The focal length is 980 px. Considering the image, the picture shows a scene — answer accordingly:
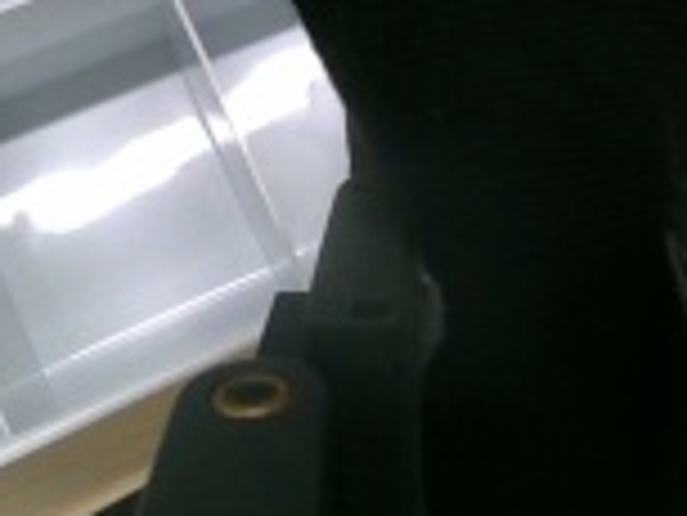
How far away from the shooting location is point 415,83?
0.080 m

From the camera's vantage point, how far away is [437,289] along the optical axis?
88mm

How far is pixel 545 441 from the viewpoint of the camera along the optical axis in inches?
3.57

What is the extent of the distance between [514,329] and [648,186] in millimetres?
18

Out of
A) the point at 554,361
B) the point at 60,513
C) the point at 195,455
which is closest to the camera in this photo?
the point at 195,455

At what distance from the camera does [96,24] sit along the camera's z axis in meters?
0.222

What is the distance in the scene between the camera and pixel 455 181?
84mm

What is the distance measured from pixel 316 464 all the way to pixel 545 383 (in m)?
0.032

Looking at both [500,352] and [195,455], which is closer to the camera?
[195,455]

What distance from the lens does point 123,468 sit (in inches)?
9.64

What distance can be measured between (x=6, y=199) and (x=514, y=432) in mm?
184

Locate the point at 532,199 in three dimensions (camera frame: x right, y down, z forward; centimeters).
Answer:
(1.6, -0.5, 8.3)

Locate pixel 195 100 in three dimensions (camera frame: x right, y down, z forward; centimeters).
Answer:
(-3.7, -4.0, 25.0)

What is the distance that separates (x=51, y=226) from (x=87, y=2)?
6.2 cm

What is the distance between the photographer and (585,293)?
8.6cm

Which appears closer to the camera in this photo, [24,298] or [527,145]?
[527,145]

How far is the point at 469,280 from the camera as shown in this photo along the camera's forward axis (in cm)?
8.7

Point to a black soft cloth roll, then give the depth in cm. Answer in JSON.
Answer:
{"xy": [532, 123], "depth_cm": 8.0}
